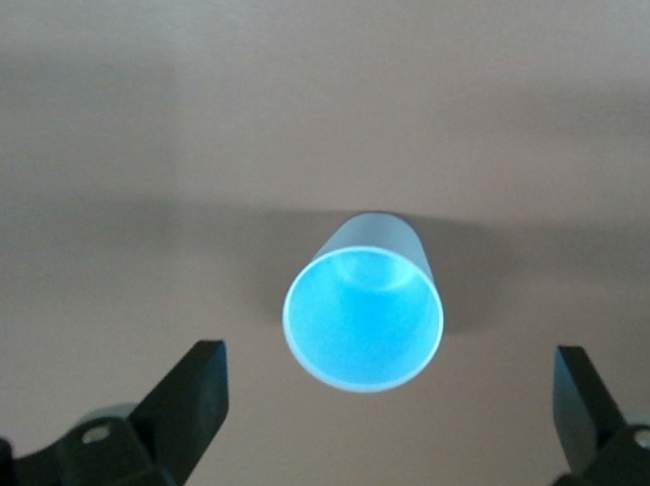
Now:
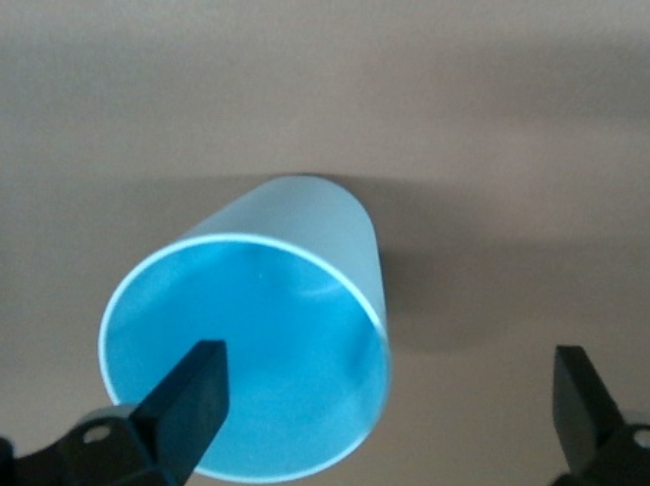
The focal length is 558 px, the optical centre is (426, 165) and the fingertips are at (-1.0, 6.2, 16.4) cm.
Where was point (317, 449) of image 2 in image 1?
[384, 376]
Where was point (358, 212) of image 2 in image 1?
[417, 240]
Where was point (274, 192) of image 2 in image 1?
[368, 224]
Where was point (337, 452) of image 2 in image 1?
[399, 376]
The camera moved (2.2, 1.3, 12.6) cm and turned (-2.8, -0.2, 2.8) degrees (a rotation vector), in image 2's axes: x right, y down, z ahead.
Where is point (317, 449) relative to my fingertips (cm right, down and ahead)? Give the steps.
In image 1: (384, 376)
Lens distortion: small
With the camera's turn undone = (384, 376) rotated by (2.8, 0.2, -2.8) degrees = (396, 347)
Parallax in y = 347 - 449 = -102 px
Pixels from centre = 347 - 165 = 182 px
Depth = (focal length * move down - pixels from centre * move ahead) / parallax = (558 * 1.3 - 182 * 12.6) / (-102) = (725.4 - 2293.2) / (-102) = -1567.8 / (-102) = 15.4 cm
Right of the camera = (x - centre x) * depth / focal length = (317 - 426) * 15.4 / 558 = -3.0 cm
Down from the camera = (y - centre y) * depth / focal length = (449 - 165) * 15.4 / 558 = 7.8 cm
Offset = (right, down, depth) - fingertips = (-3.0, 7.8, 15.4) - (-1.0, 6.2, 16.4) = (-2.0, 1.6, -1.0) cm
Between the fingers? maybe
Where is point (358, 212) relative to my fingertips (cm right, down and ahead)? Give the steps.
In image 1: (417, 240)
Lens distortion: small
With the camera's turn undone = (417, 240) rotated by (2.8, 0.2, -2.8) degrees = (422, 213)
Parallax in x = 422 - 358 = 64 px
Pixels from centre = 422 - 426 = -4 px
Depth = (focal length * move right - pixels from centre * move ahead) / parallax = (558 * 2.2 - (-4) * 12.6) / 64 = (1227.6 - (-50.4)) / 64 = 1278 / 64 = 20.0 cm
Right of the camera = (x - centre x) * depth / focal length = (358 - 426) * 20.0 / 558 = -2.4 cm
Down from the camera = (y - centre y) * depth / focal length = (212 - 165) * 20.0 / 558 = 1.7 cm
Offset = (right, down, depth) - fingertips = (-2.4, 1.7, 20.0) - (-1.0, 6.2, 16.4) = (-1.4, -4.5, 3.6) cm
Between the fingers? no
